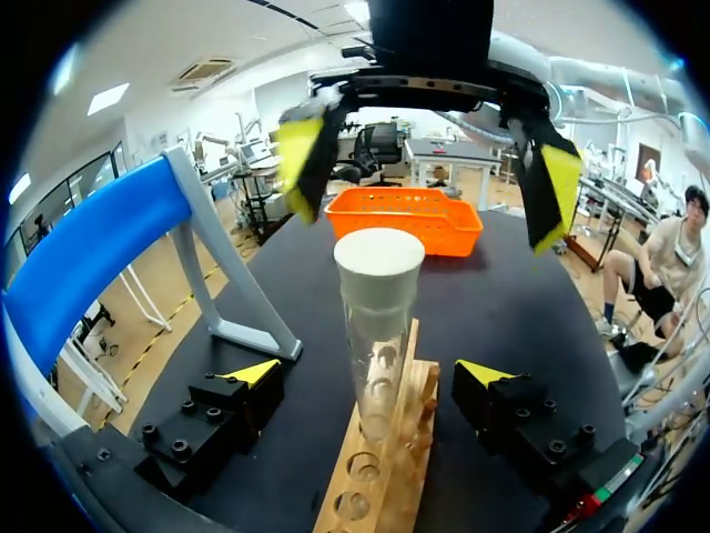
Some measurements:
Comparing how far the spot at column 527, row 331 and the spot at column 301, row 466 are from the camera, the farther is the spot at column 527, row 331.
In this image, the depth of the spot at column 351, row 143 is roughly 131 in.
Along the camera's viewing axis, the spot at column 270, row 214 is 93 in out.
Looking through the camera, the spot at column 168, row 227 is about 6 in away.
Of the pair the spot at column 219, row 277 and the spot at column 482, row 350, the one farther out is the spot at column 219, row 277.
